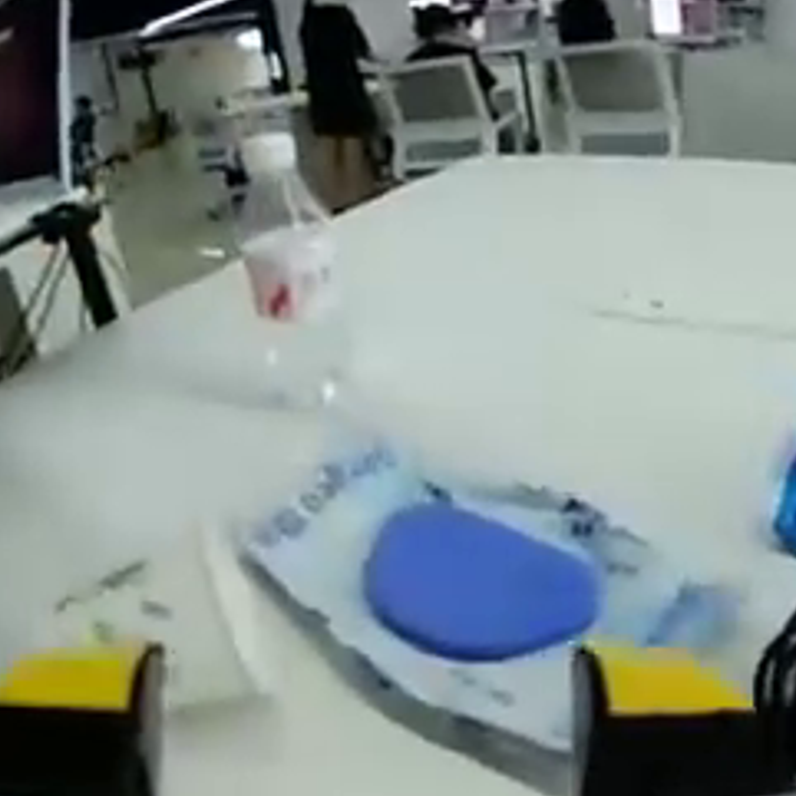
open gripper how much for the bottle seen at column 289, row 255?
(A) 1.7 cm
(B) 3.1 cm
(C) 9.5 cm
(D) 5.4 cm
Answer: D
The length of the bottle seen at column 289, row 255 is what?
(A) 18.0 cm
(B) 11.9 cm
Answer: A
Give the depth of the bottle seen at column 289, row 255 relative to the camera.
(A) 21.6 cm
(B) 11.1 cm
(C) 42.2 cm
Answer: C
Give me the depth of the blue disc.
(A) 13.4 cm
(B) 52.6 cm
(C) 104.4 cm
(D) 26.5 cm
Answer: D
